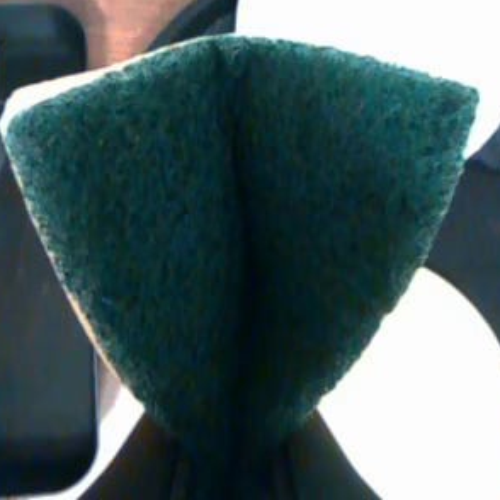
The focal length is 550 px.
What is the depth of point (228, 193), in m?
0.08
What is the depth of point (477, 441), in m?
0.33
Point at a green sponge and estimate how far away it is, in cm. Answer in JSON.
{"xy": [237, 167], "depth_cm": 8.0}
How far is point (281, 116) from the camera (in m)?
0.07
